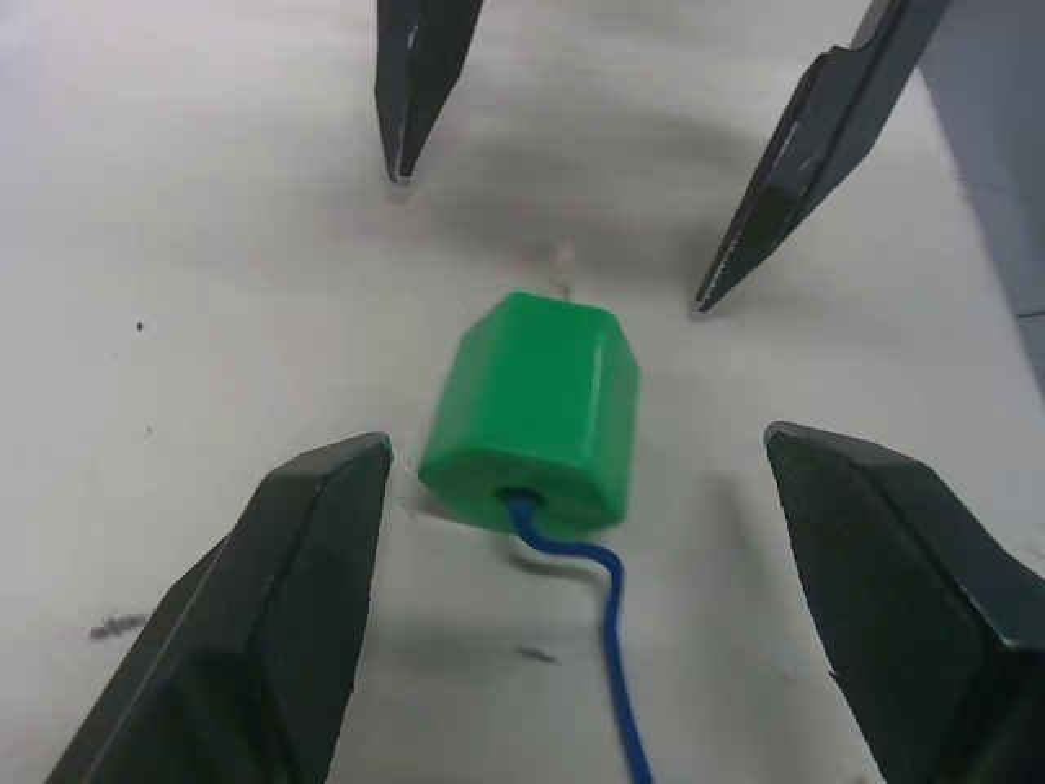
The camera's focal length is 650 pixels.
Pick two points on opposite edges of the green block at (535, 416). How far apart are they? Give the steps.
Real span ≈ 3.1 cm
Edge pixels: (439, 396), (633, 437)
Span in pixels = sqrt((633 - 439)^2 + (437 - 396)^2) = 198 px
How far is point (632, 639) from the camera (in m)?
0.094
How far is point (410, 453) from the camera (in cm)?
10.7
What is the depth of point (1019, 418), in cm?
12.3
